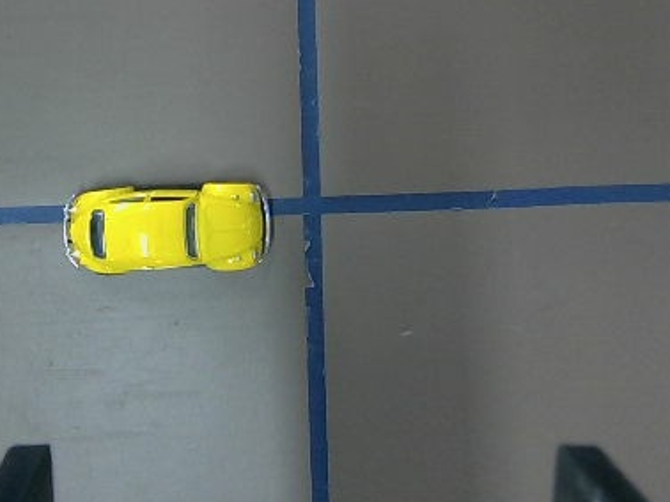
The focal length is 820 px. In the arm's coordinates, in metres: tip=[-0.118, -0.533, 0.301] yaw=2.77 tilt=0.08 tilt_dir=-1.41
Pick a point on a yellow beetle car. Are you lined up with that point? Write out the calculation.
Yellow beetle car: at (119, 229)
Going straight down, the gripper lands at: (277, 248)
Error right in the image ≈ -0.085 m
Error up in the image ≈ 0.015 m
Image right, in the arm's axes = (cos(yaw), sin(yaw)) = (cos(2.77), sin(2.77)) = (-0.932, 0.363)
Image up, in the arm's axes = (-sin(yaw), cos(yaw)) = (-0.363, -0.932)
Move = error right × image right + error up × image up = -0.085 × (-0.932, 0.363) + 0.015 × (-0.363, -0.932) = (0.074, -0.045) m
New position = tip + move = (-0.118, -0.533) + (0.074, -0.045) = (-0.044, -0.578) m
Length of the move = √(0.074² + (-0.045)²) = 0.087 m
Lined up (within 0.02 m)? 0.087 ≥ 0.02, so no
